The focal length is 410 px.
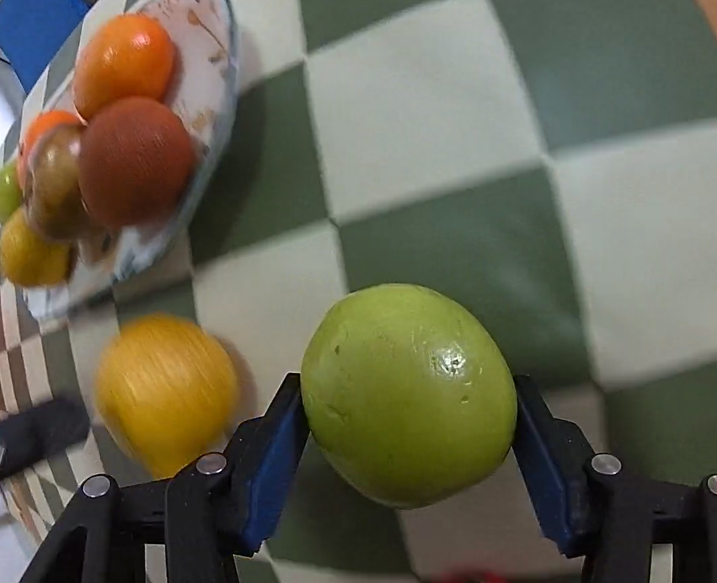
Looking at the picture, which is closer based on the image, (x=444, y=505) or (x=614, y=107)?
(x=614, y=107)

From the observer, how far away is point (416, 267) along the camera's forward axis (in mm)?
139

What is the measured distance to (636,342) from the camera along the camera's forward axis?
10.8cm

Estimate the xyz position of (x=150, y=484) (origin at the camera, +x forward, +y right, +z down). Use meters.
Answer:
(0.075, -0.047, 0.042)

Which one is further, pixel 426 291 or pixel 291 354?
pixel 291 354

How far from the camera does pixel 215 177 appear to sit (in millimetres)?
180

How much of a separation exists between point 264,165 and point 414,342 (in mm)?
113

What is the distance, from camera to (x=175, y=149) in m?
0.15

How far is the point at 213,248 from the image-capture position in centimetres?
18.0

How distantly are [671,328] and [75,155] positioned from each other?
257 millimetres

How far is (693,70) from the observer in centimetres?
9.1

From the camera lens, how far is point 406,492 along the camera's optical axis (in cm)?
8.9

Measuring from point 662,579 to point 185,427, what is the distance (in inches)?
7.59

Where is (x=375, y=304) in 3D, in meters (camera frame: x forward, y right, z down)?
(0.098, 0.004, 0.003)

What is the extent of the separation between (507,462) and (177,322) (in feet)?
0.44

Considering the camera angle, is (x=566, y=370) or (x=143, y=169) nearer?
(x=566, y=370)

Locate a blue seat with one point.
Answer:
(34, 8)

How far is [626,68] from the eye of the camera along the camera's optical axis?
0.337 feet
